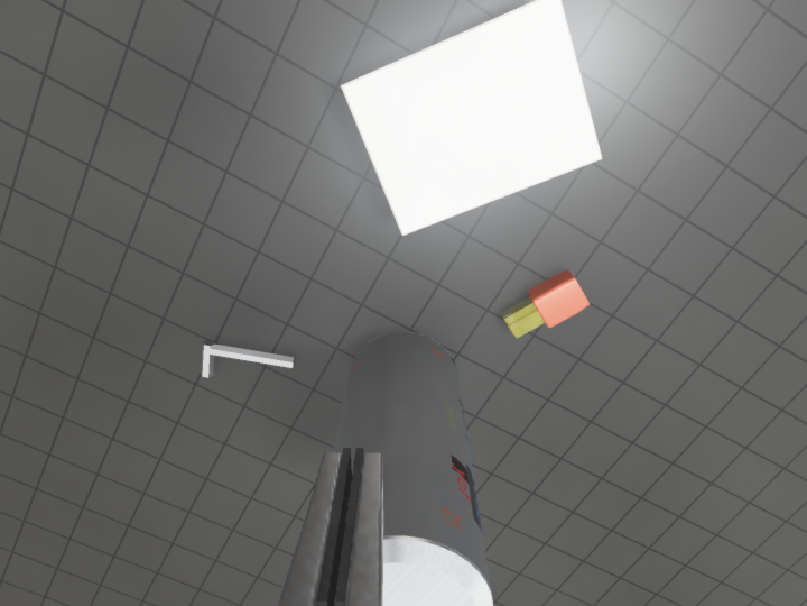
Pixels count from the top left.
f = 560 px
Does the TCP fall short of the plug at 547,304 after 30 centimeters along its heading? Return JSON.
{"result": false}
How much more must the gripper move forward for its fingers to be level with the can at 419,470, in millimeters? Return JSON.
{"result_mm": 53}
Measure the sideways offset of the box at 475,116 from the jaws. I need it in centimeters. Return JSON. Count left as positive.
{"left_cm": -3.4}
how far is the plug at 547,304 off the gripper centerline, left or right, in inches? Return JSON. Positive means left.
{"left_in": -2.8}
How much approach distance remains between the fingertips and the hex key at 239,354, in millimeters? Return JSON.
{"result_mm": 151}
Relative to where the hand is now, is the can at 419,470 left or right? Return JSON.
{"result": "right"}
